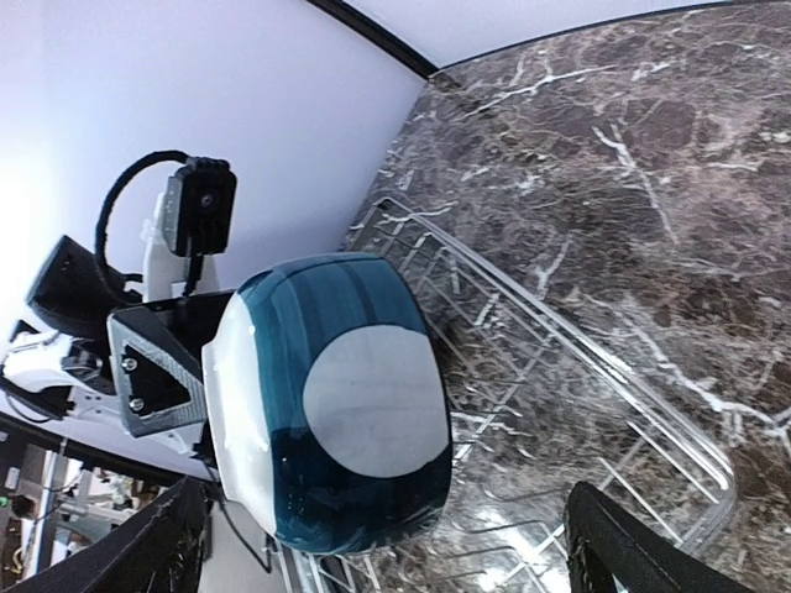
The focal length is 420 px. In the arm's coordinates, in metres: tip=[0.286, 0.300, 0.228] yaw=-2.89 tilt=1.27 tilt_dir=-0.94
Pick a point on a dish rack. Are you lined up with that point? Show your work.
Dish rack: pixel (550, 413)
Where the gripper would land, going straight down: (657, 513)
Offset right in the picture: about -0.067 m
Offset up in the picture: about 0.097 m
Picture right, in the arm's axes = (cos(yaw), sin(yaw)) = (cos(-2.89), sin(-2.89)) = (-0.969, -0.249)
Picture up, in the arm's axes = (-sin(yaw), cos(yaw)) = (0.249, -0.969)
Move = offset right * picture right + offset up * picture up = -0.067 * (-0.969, -0.249) + 0.097 * (0.249, -0.969) = (0.089, -0.077) m
New position = tip + move = (0.286, 0.300) + (0.089, -0.077) = (0.375, 0.223) m
Length of the move = sqrt(0.089^2 + (-0.077)^2) = 0.118 m
Lined up (within 0.02 m)? 0.118 >= 0.02, so no
